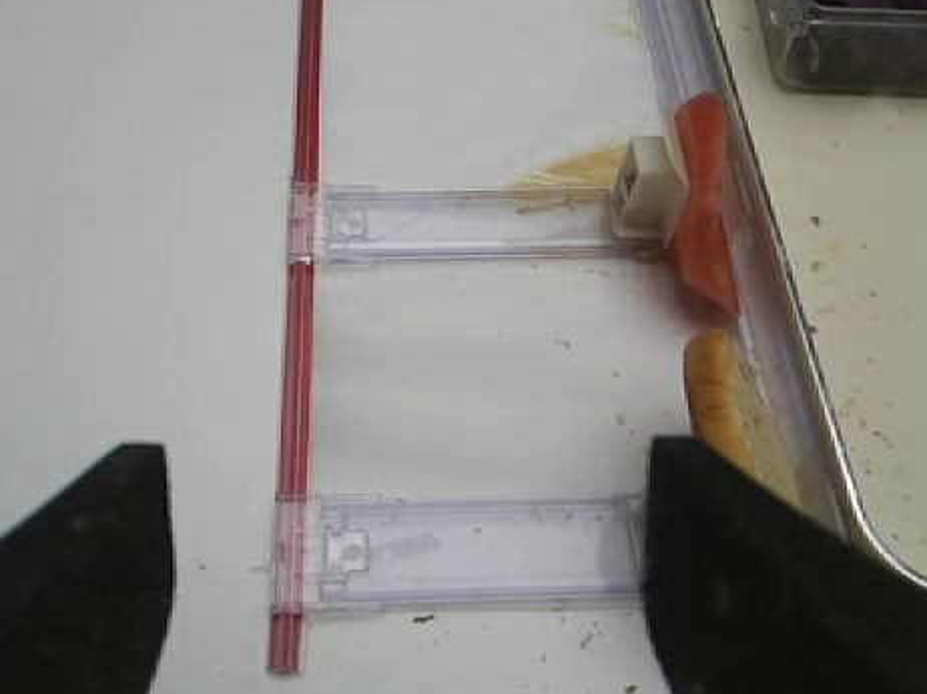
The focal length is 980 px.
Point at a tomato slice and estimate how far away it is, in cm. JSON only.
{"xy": [697, 247], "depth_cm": 35.7}
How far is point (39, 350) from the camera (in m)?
0.376
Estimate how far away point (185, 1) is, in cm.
48.4
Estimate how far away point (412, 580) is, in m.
0.329
